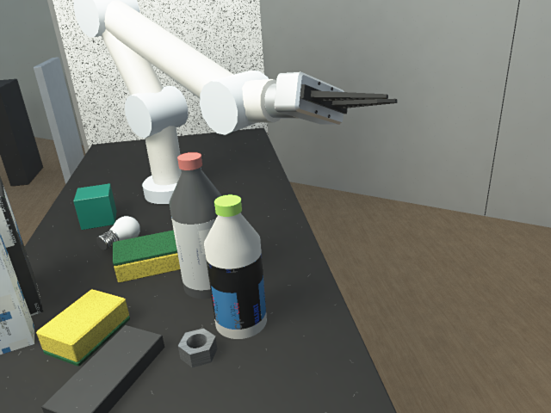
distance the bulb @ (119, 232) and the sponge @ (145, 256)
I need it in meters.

0.112 metres

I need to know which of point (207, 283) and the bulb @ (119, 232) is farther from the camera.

the bulb @ (119, 232)

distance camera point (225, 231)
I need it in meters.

0.521 metres

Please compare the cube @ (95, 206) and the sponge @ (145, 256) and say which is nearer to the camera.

the sponge

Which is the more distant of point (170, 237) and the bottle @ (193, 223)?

point (170, 237)

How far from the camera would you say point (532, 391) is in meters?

1.594 metres

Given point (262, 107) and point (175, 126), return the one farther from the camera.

point (175, 126)

